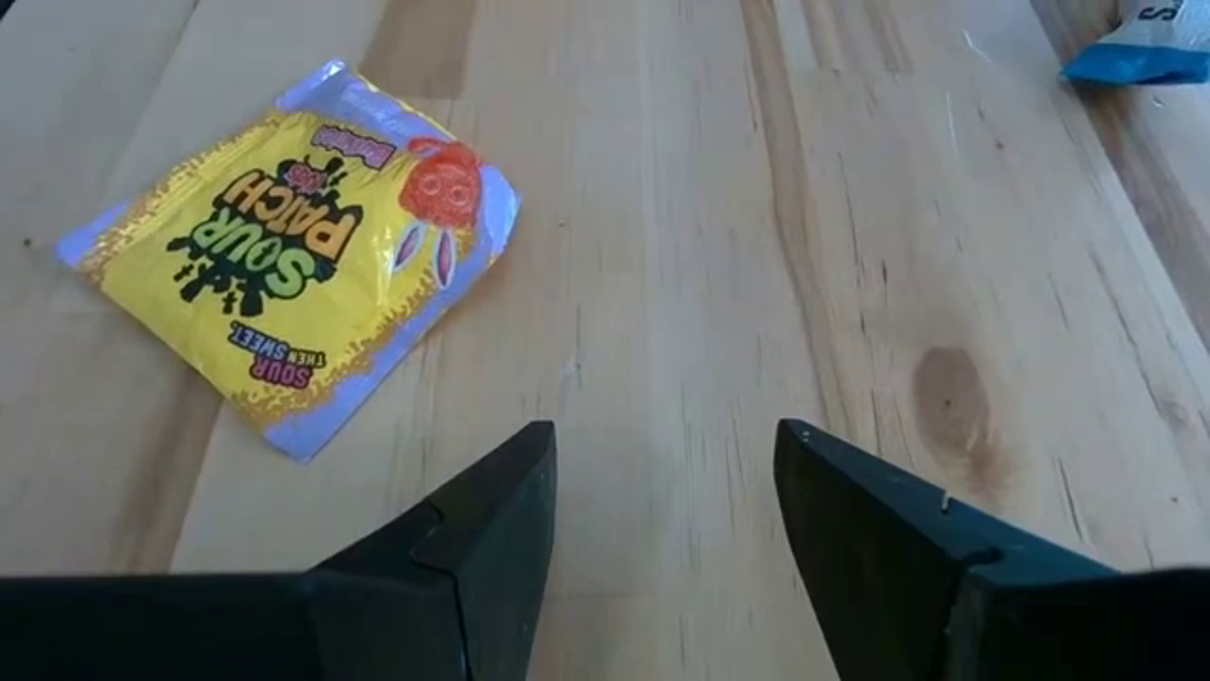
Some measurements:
Query: What's the grasp width for the packet near (295, 254)? [centimetres] No need to be exact. Format: JSON
Result: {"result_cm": 7}
Query: What's the range from the camera to the packet near (295, 254)? [centimetres] No need to be exact. Format: JSON
Result: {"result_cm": 13}
